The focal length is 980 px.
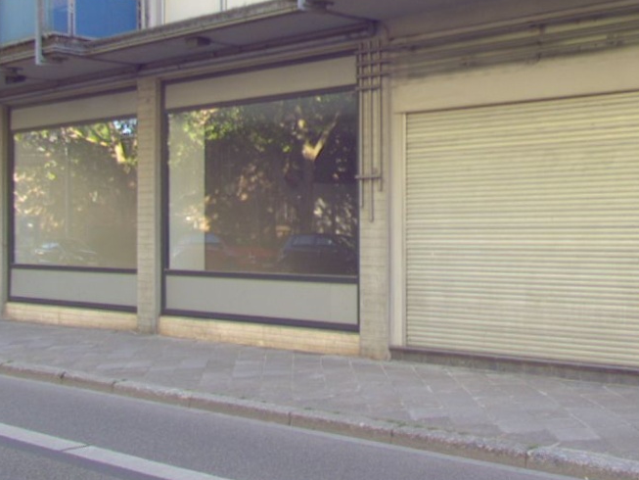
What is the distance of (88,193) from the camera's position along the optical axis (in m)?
17.1

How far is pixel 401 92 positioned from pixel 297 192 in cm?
1062

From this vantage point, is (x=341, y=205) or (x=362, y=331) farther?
(x=341, y=205)

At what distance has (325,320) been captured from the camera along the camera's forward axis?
11.2m

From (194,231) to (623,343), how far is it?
6704 millimetres

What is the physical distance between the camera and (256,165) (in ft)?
65.4

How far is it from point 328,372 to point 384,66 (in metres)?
3.21

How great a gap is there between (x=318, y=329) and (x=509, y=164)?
3030 mm

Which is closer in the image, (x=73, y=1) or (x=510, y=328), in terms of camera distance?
(x=510, y=328)

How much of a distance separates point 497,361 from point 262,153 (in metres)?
11.3

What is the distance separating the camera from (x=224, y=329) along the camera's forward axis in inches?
484

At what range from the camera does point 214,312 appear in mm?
12511

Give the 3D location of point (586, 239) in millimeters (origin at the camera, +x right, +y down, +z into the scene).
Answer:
(2470, -7, 8950)

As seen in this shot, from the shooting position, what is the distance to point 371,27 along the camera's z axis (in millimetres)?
10332

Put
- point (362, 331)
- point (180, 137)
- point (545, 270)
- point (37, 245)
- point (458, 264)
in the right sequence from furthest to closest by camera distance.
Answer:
point (37, 245) → point (180, 137) → point (362, 331) → point (458, 264) → point (545, 270)

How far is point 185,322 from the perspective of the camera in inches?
505

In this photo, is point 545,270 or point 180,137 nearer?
point 545,270

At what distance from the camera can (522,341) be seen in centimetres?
941

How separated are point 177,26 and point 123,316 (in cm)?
438

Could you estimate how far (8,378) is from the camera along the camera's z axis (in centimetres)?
1112

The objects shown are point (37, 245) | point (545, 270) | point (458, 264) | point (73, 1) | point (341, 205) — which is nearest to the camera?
point (545, 270)

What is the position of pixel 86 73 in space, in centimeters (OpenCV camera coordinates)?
(-326, -227, 1373)

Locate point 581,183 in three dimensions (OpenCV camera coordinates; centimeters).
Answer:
(244, -51, 901)
